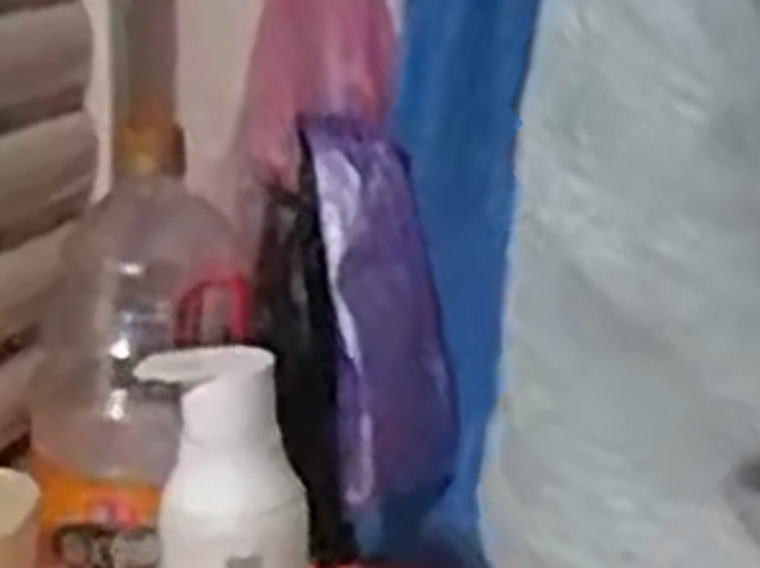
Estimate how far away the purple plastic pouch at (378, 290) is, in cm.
102.1
